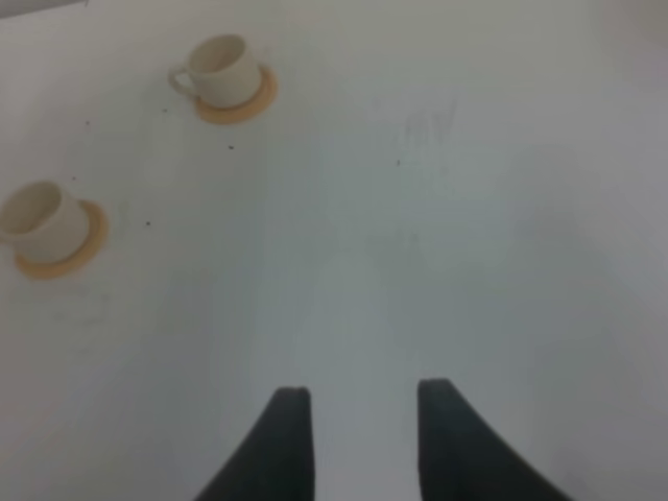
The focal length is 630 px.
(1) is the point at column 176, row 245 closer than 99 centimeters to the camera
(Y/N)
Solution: Y
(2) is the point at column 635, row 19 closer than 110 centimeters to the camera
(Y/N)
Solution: Y
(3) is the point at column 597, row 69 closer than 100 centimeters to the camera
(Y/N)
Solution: Y
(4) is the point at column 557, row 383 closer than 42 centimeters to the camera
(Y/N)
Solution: Y
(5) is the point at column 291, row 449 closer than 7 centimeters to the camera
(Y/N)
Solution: N
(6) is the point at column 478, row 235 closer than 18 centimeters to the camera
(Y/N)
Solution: N
